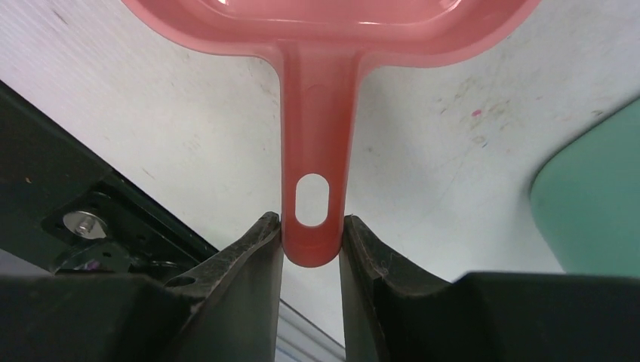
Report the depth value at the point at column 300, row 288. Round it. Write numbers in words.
Thirty-one centimetres.

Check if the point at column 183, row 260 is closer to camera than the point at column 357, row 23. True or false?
False.

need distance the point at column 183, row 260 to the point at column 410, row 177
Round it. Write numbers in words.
Nineteen centimetres.

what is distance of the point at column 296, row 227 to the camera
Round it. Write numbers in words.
Thirteen centimetres.

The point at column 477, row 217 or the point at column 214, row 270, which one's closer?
The point at column 214, row 270.

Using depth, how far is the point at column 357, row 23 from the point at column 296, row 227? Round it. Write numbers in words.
Eight centimetres.

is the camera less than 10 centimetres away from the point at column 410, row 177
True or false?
False.

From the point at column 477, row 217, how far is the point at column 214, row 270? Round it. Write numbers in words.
Twenty-three centimetres.

